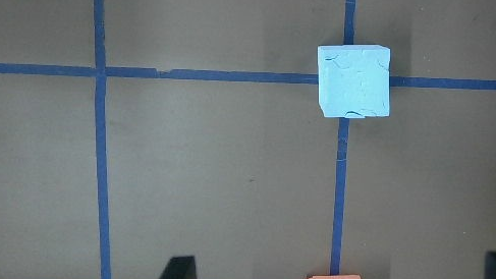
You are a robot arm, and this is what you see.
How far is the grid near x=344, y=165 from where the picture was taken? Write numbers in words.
Forty-nine centimetres
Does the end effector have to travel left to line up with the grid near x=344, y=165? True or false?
False
